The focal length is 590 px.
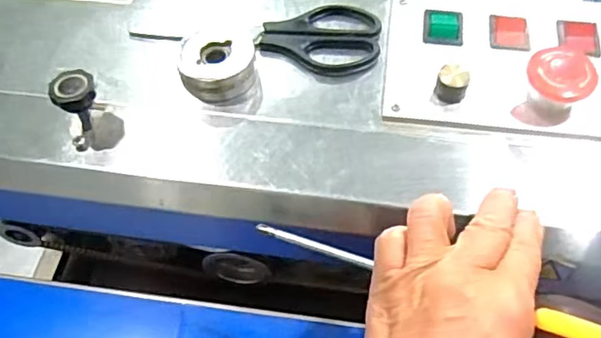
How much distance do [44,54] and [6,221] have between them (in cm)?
11.7

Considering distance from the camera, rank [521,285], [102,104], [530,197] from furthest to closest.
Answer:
[102,104]
[530,197]
[521,285]

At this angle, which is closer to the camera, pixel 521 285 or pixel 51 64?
pixel 521 285

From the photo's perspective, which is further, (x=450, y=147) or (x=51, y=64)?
(x=51, y=64)

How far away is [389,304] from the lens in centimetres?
26.9

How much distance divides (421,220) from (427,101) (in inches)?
4.23

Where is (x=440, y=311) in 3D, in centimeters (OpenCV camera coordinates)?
(5.8, 5.9, 24.8)

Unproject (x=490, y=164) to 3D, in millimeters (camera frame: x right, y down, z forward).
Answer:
(107, -3, 337)

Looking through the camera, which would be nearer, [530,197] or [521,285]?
[521,285]

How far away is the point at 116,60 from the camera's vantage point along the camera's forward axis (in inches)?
15.18

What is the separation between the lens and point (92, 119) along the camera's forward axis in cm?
35.7

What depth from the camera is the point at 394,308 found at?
0.874 ft

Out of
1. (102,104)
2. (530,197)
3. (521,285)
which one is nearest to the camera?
(521,285)

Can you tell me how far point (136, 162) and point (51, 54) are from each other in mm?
113

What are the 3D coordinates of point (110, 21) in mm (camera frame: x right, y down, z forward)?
(-131, -102, 403)

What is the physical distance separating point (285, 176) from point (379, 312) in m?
0.097

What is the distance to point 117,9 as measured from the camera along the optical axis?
0.409 meters

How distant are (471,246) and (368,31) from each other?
0.175 meters

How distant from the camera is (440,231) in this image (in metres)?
0.275

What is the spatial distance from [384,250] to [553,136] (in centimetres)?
13.6

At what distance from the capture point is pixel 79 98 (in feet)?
1.074

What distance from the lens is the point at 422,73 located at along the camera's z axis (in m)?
0.369

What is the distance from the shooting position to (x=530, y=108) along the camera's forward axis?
350mm
